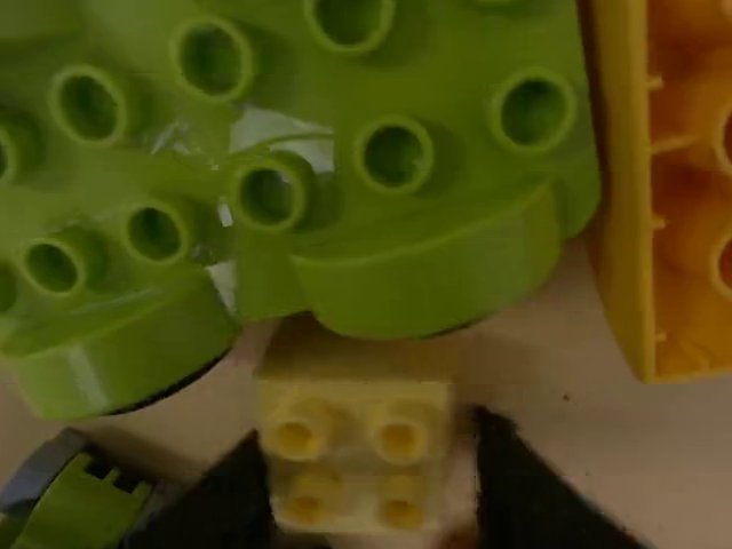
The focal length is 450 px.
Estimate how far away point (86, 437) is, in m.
0.104
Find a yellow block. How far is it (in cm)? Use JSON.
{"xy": [355, 414], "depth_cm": 7.1}
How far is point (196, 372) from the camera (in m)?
0.065
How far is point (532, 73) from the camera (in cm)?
4.8
